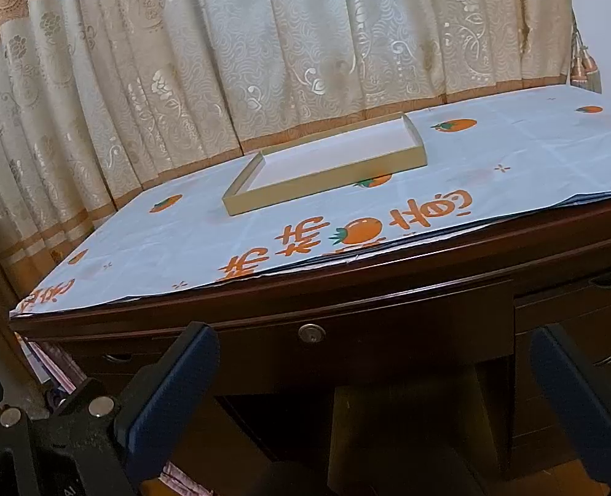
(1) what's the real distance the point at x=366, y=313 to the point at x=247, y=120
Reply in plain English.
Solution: As the crow flies, the point at x=366, y=313 to the point at x=247, y=120 is 655 millimetres.
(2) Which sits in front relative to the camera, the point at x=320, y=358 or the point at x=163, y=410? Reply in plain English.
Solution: The point at x=320, y=358 and the point at x=163, y=410 differ in depth, and the closer of them is the point at x=163, y=410.
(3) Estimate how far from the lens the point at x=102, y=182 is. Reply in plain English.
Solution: The depth of the point at x=102, y=182 is 998 millimetres.
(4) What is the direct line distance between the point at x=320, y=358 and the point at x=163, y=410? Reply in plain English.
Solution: The distance from the point at x=320, y=358 to the point at x=163, y=410 is 368 millimetres.
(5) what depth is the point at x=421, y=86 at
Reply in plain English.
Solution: The point at x=421, y=86 lies at roughly 778 millimetres from the camera.
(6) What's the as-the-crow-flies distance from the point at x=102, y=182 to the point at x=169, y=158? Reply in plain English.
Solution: The 3D distance between the point at x=102, y=182 and the point at x=169, y=158 comes to 243 millimetres.
